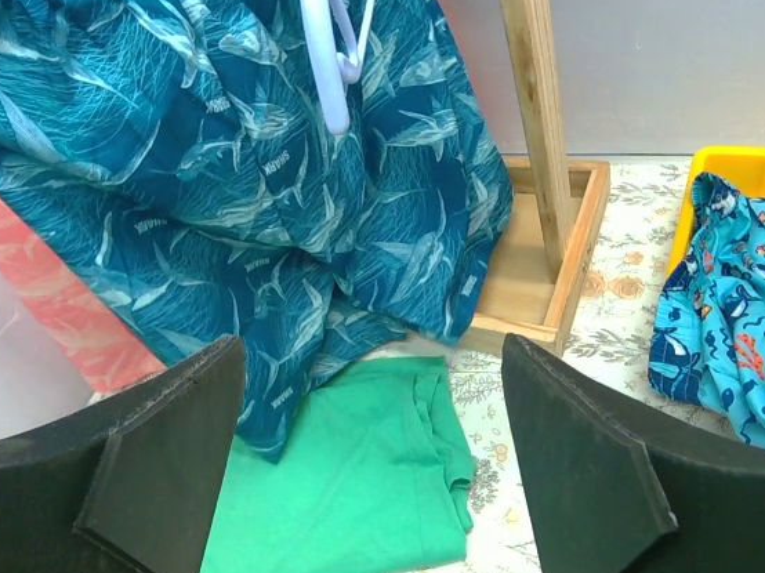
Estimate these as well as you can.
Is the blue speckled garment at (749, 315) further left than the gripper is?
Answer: no
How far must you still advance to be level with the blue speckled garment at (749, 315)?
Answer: Close to 16.4 cm.
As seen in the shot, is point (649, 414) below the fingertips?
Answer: Yes.
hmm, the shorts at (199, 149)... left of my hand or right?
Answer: Left for the shorts at (199, 149).
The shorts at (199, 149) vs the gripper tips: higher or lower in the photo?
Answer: The shorts at (199, 149) is higher in the photo.
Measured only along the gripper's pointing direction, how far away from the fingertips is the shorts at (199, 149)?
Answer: 23.6 cm from the fingertips.
